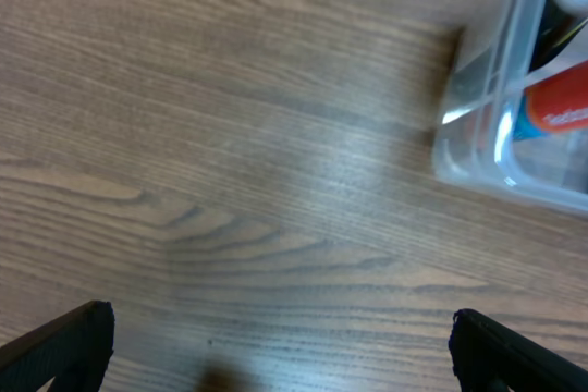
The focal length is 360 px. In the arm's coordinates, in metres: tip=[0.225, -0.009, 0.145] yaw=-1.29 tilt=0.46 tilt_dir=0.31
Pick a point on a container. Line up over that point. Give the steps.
Container: at (537, 170)
Spot straight below the gripper: (284, 247)
Offset right in the image ~ 0.175 m
Offset up in the image ~ 0.055 m
Image right, in the arm's axes = (cos(yaw), sin(yaw)) = (cos(-1.29), sin(-1.29)) = (0.277, -0.961)
Image up, in the arm's axes = (-sin(yaw), cos(yaw)) = (0.961, 0.277)
Move = offset right * image right + offset up * image up = 0.175 * (0.277, -0.961) + 0.055 * (0.961, 0.277) = (0.101, -0.153) m
New position = tip + move = (0.225, -0.009) + (0.101, -0.153) = (0.326, -0.162) m
Distance to move = sqrt(0.101**2 + (-0.153)**2) = 0.183 m
Lined up to begin with (within 0.02 m)? 0.183 >= 0.02, so no
